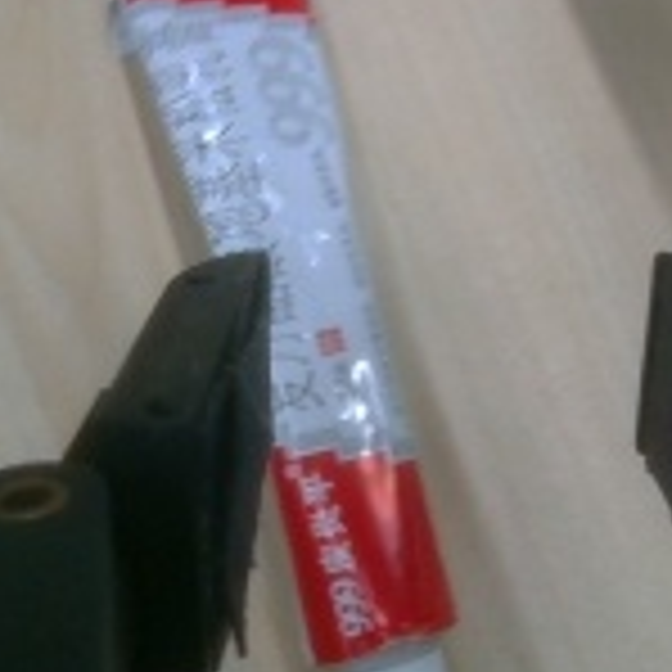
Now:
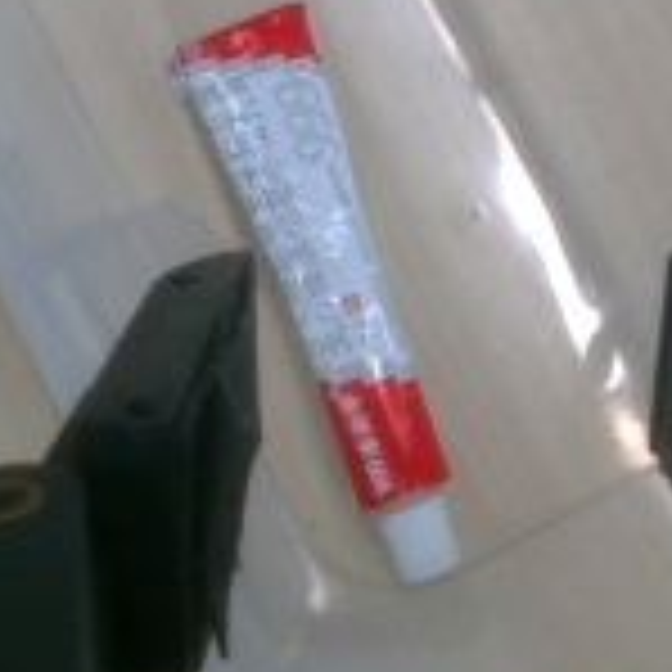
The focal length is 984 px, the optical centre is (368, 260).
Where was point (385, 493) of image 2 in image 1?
moved
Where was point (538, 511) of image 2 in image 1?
out of view
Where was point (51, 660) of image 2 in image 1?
on the gripper
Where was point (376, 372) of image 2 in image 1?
moved
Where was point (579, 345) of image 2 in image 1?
out of view
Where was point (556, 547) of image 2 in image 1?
out of view
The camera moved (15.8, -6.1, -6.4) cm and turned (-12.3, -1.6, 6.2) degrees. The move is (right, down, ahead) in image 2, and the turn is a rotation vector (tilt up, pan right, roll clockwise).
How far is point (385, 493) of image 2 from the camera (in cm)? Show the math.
In image 1: it moved, so can't triangulate
Depth ≈ 21.0 cm
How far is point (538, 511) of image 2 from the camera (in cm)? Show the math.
In image 1: out of view, so can't triangulate
Depth ≈ 22.8 cm
